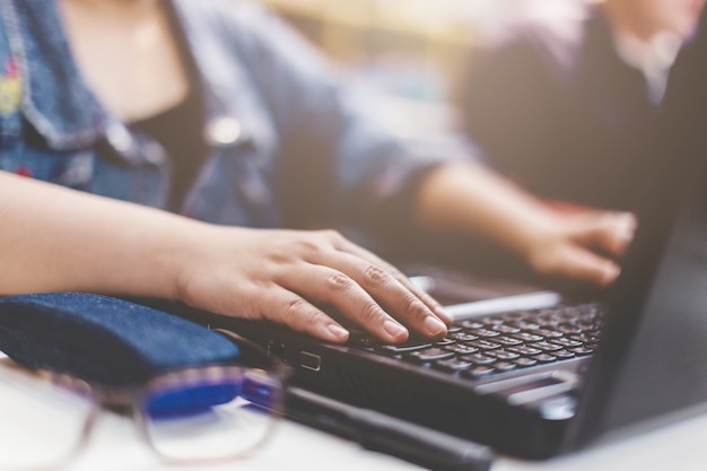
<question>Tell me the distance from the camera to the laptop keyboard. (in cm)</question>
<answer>74.1 cm.</answer>
